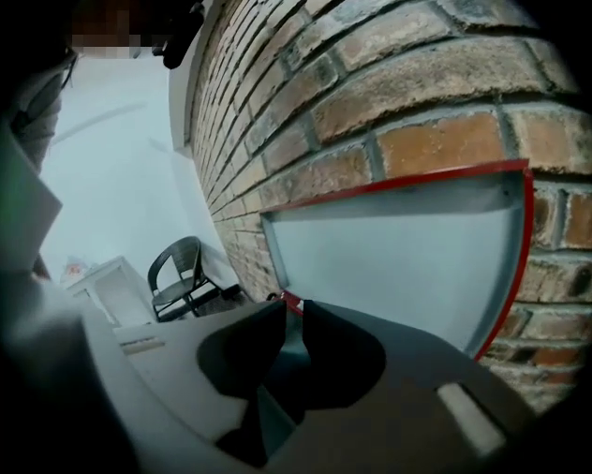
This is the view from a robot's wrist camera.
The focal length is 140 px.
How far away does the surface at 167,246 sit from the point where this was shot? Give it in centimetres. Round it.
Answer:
About 94 cm.
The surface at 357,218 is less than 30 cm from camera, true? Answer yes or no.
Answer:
Yes.
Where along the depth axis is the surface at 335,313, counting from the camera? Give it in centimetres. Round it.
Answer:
About 8 cm.
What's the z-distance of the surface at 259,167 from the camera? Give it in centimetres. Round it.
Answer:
About 27 cm.
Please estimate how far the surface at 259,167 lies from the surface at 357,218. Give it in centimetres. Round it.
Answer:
About 22 cm.
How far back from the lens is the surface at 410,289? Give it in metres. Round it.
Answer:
About 0.12 m.
